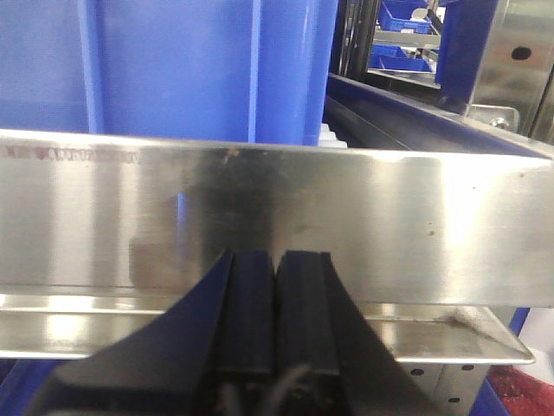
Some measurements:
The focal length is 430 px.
(1) How far from the camera would you say the spot at 437,184 is (centimeters)? Just the number.
Solution: 17.3
(2) The spot at 166,246 — depth (centimeters)? Just the number.
Solution: 17.4
(3) How far is the spot at 213,174 from where the picture was taken (centimeters)? Just the number.
Solution: 16.4
(4) Depth to the spot at 431,258, please. In centimeters, please. Just the number.
Solution: 18.3
